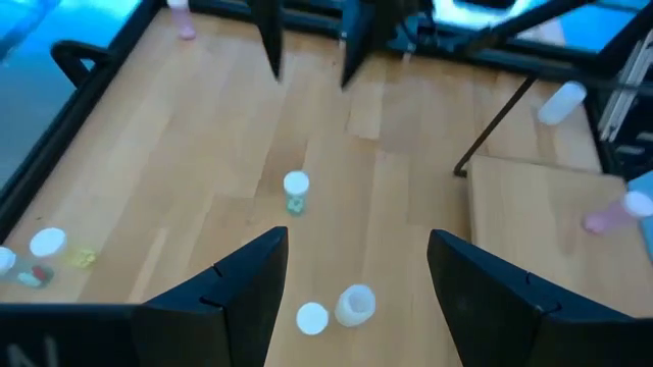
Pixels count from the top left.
Q: Which way should the wrist shift in the image, left or right, to go from hovering above the small pale bottle at [296, 179] to hovering above the pink bottle at [631, 208]?
A: right
Q: Seen from the reverse side of a transparent slide of this photo, which side of the pink bottle at [631, 208] is the small pale bottle at [296, 179] on: right or left?
A: right
